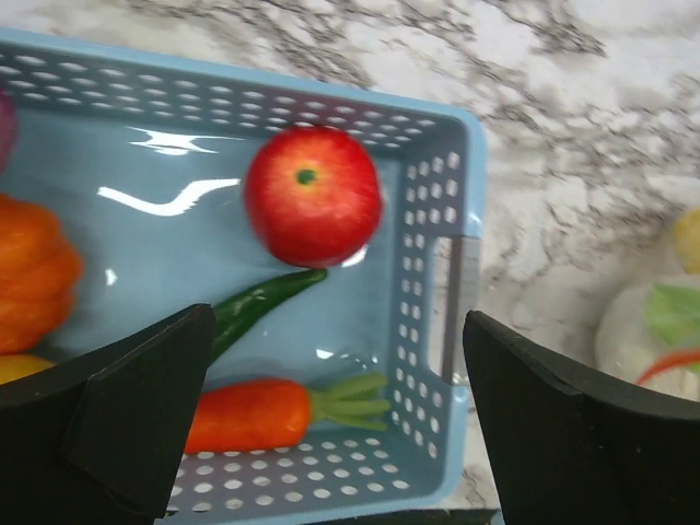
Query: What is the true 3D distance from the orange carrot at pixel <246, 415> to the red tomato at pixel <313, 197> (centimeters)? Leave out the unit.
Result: 12.9
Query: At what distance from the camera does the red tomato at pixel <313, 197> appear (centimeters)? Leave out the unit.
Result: 20.4
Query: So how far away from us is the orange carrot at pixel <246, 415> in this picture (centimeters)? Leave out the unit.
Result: 24.1
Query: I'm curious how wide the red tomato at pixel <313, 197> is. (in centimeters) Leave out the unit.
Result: 6.9
